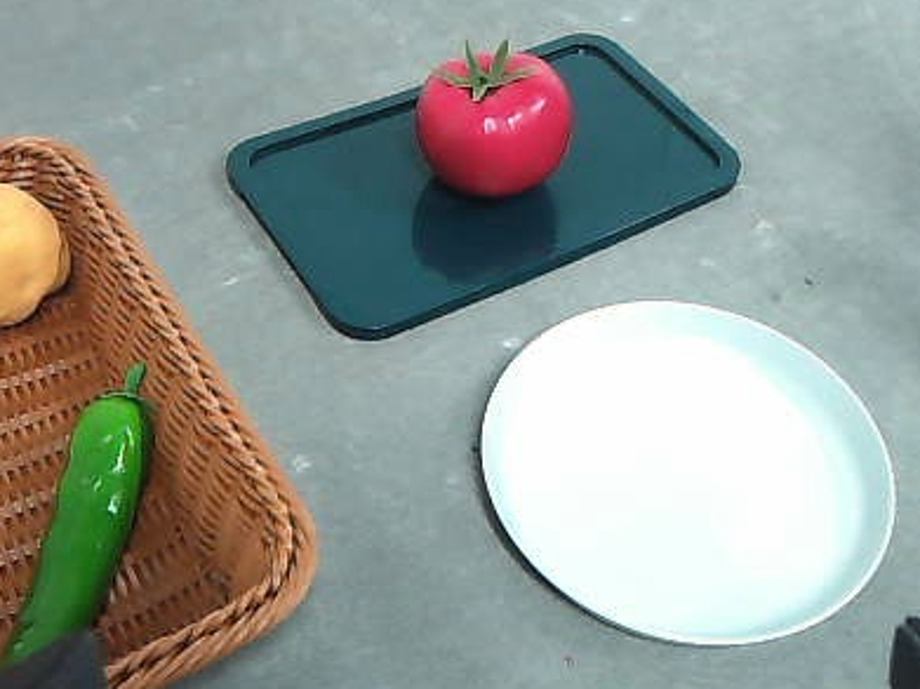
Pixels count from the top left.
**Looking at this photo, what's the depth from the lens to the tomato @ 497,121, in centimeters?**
Around 54.9 centimeters.

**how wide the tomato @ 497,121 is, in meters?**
Around 0.084 meters across.

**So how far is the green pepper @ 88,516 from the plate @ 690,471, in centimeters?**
Around 26.0 centimeters.

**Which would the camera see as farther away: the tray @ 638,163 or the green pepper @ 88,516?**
The tray is deeper.

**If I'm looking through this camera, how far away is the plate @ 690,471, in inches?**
Its depth is about 19.4 inches.

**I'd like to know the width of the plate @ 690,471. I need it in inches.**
It measures about 7.4 inches.

